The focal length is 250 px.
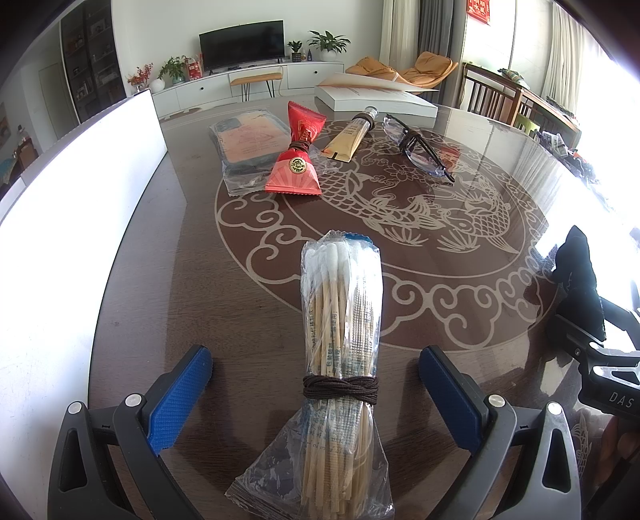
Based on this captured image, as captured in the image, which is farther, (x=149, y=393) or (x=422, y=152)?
(x=422, y=152)

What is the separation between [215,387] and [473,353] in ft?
0.45

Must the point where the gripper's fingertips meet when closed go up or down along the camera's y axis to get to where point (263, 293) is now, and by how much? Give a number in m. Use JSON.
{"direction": "up", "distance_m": 0.026}

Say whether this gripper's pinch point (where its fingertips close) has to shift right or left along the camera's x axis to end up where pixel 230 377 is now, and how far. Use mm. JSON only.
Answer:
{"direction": "left", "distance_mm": 41}

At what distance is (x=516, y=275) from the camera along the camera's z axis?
142 millimetres

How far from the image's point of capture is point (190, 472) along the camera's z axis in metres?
0.08

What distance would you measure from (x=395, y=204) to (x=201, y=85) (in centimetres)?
282.9

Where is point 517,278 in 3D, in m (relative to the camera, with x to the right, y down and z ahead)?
(0.155, 0.001, 0.141)

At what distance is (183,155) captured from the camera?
25.3 cm

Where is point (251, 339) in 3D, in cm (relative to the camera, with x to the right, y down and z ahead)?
(-3.2, 3.1, 12.0)

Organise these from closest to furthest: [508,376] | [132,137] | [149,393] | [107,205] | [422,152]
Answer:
[149,393]
[508,376]
[107,205]
[132,137]
[422,152]

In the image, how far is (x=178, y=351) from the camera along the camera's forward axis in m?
0.12

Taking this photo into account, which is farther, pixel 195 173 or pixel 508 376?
pixel 195 173

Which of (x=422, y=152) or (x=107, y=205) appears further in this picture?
(x=422, y=152)

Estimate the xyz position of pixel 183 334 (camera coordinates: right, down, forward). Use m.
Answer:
(-0.073, 0.031, 0.121)

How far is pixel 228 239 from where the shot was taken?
16.1 centimetres

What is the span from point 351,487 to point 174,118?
291.9 cm

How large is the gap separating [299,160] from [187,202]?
10.4cm

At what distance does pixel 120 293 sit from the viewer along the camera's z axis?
135 mm

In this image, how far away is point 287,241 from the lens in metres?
0.16

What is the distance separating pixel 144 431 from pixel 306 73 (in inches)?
113.44

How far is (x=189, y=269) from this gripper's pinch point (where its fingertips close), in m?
0.09

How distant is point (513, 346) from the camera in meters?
0.11

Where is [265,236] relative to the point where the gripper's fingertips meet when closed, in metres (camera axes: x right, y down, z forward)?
(-0.033, -0.062, 0.031)

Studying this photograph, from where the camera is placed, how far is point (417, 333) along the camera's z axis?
0.397 ft

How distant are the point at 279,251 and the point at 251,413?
97mm

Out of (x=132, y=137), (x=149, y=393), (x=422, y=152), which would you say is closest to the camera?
(x=149, y=393)
